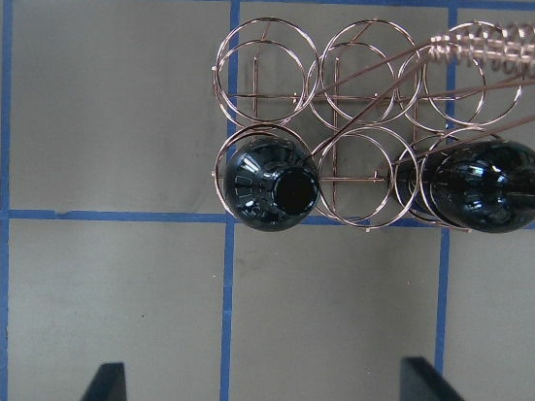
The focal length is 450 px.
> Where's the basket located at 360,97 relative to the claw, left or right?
Right.
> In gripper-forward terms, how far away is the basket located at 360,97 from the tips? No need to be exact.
34 centimeters.
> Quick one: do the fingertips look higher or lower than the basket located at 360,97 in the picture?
Lower.
